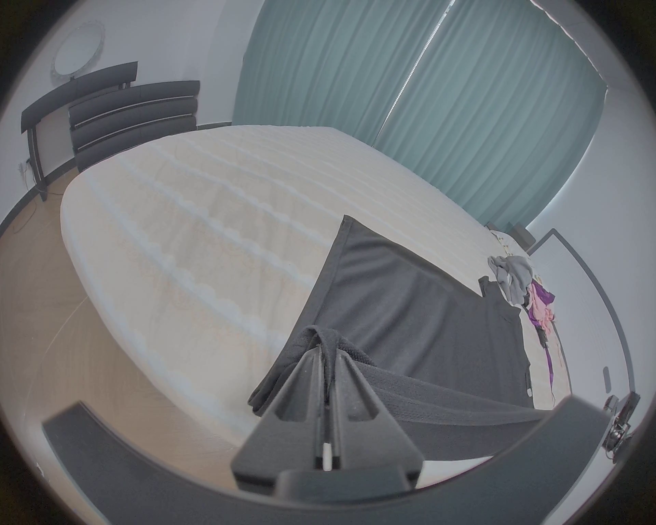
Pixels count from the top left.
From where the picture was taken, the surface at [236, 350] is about 5.1 inches away.
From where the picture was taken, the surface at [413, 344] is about 7.7 inches away.
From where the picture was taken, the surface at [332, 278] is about 8.5 inches away.
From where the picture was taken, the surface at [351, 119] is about 50.6 inches away.
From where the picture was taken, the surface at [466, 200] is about 52.3 inches away.
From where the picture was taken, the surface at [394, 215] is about 16.5 inches away.
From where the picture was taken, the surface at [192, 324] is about 5.0 inches away.
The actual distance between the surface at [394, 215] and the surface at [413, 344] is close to 12.5 inches.
